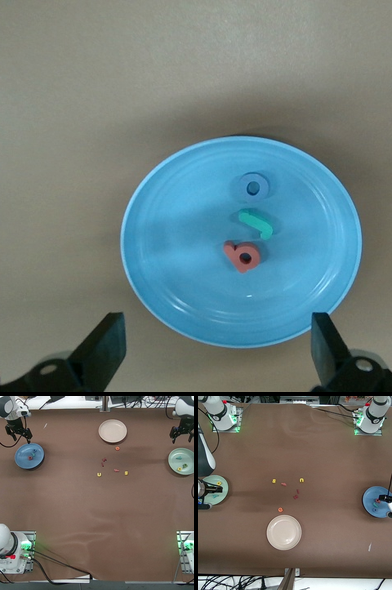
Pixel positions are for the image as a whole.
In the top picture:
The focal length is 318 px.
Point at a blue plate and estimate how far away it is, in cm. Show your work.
Position in the image: (162, 237)
Edges: (123, 218), (359, 265)
Size in the image = √((359 − 123)² + (265 − 218)²) = 241 px
Physical size ≈ 19.4 cm
Distance from the camera = focal length × physical size / size in the image = 318 × 19.4 / 241 = 25.6 cm
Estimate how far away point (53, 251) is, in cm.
28.8
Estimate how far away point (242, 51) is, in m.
0.228
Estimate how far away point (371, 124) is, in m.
0.246
